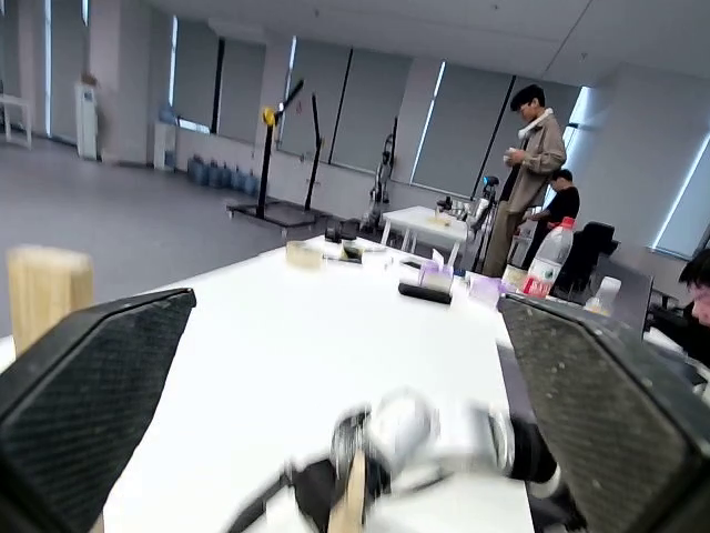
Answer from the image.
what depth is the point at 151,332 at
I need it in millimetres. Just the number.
78
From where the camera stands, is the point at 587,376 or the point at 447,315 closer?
point at 587,376
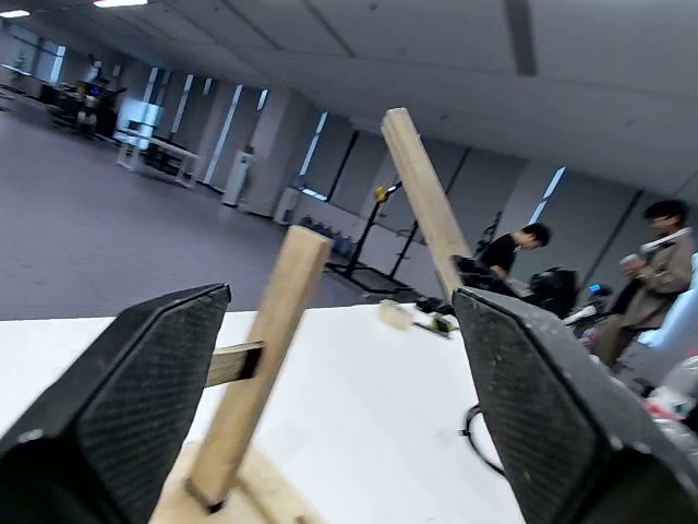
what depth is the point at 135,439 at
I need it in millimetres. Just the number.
60
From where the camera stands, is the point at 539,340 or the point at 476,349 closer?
point at 539,340
